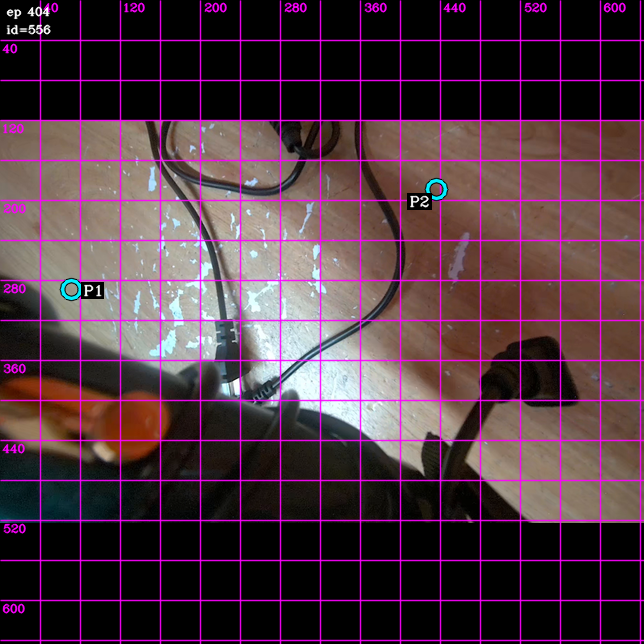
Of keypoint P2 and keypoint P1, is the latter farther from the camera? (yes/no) Yes.
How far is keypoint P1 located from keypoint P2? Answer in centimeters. 35.8 centimetres.
